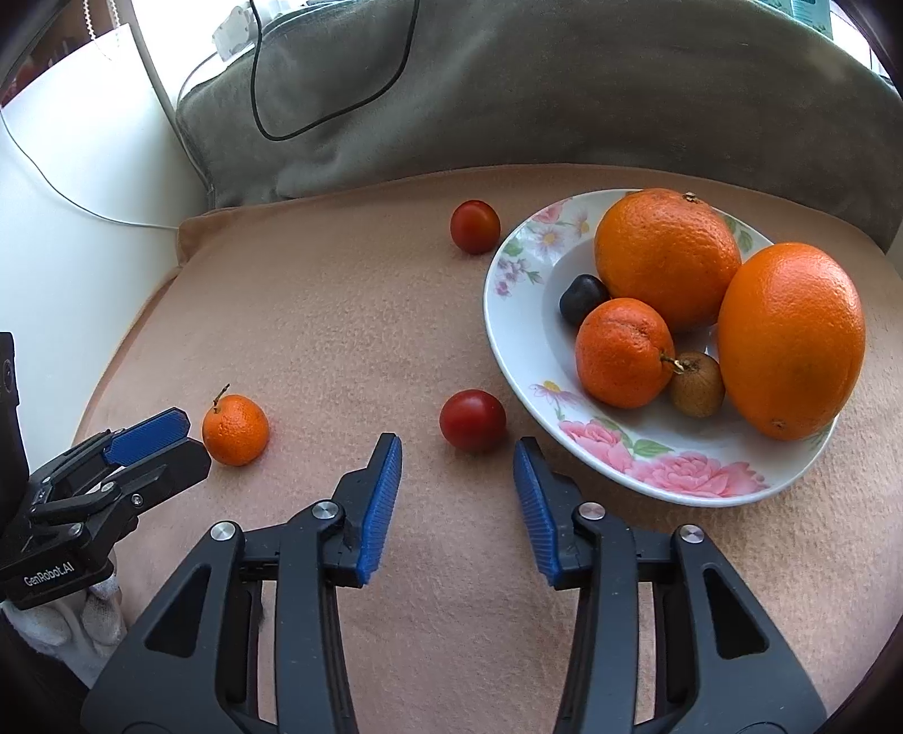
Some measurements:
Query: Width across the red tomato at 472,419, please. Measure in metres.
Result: 0.025 metres
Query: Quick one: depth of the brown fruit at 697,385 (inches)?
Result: 4.1 inches
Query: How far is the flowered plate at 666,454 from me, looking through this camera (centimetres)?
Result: 9.7 centimetres
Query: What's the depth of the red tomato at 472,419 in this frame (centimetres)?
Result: 12.4 centimetres
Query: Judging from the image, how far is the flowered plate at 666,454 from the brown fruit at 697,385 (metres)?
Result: 0.029 metres
